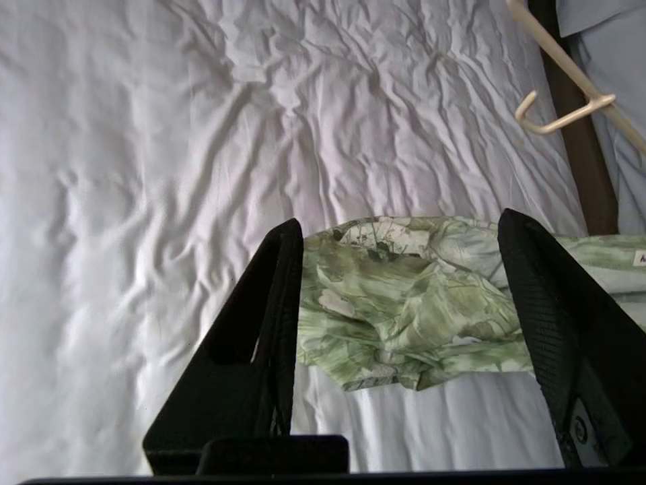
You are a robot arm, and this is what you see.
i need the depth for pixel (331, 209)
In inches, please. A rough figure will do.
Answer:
approximately 24 in
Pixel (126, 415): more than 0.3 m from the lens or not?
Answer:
yes
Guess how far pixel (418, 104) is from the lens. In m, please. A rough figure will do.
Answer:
approximately 0.73 m
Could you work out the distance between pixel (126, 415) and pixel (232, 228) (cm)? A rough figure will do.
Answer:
approximately 23 cm
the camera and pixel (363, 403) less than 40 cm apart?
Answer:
no
